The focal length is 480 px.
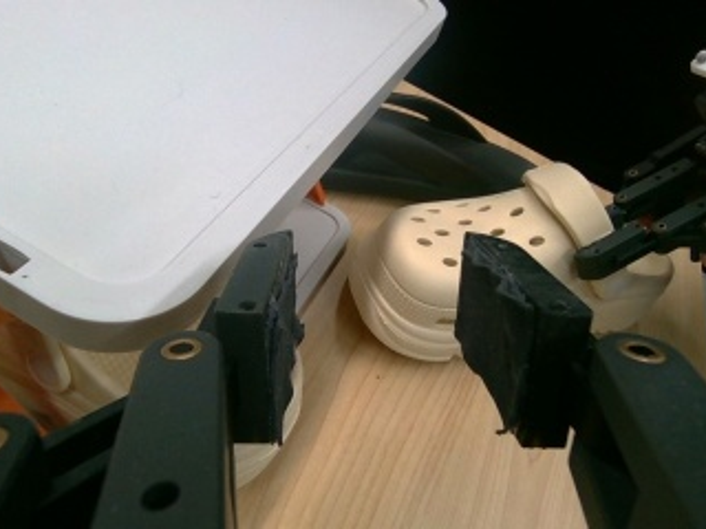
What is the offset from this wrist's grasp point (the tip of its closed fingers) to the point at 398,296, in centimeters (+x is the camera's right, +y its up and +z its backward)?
(2.1, -1.6, -16.6)

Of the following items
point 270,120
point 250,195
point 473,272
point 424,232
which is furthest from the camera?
point 424,232

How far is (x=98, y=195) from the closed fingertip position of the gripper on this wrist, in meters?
0.069

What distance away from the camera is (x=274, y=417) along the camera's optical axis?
78mm

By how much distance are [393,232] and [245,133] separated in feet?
0.516

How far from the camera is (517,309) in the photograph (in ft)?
0.263

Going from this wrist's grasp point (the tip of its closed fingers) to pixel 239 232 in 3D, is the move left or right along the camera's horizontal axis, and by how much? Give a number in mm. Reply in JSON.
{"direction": "left", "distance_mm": 31}

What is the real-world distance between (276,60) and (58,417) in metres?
0.175

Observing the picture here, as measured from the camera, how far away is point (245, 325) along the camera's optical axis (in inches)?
2.88

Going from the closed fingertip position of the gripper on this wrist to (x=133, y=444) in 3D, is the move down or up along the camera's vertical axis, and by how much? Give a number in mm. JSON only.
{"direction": "down", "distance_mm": 19}

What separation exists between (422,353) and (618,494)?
0.227m

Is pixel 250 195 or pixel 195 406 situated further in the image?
pixel 250 195

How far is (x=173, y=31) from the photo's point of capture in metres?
0.165

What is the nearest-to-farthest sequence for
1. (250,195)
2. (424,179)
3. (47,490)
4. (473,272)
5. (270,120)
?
(47,490), (473,272), (250,195), (270,120), (424,179)

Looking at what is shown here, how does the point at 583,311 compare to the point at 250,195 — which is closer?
the point at 583,311

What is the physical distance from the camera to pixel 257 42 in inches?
6.92

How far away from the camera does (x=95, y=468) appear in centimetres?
6.2

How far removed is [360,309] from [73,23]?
0.206 m

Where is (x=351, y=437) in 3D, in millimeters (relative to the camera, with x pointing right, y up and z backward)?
(-1, -98, -270)

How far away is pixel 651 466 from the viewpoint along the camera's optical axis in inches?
2.16

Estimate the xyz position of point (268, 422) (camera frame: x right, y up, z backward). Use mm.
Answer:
(-14, -26, -77)

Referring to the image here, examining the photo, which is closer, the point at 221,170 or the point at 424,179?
the point at 221,170

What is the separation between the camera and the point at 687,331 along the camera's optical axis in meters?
0.418

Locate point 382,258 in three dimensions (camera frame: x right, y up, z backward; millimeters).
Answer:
(17, 3, -285)

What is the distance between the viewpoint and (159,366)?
6.7 cm

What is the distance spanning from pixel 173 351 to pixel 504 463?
10.61 inches

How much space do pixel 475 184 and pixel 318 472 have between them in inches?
10.18
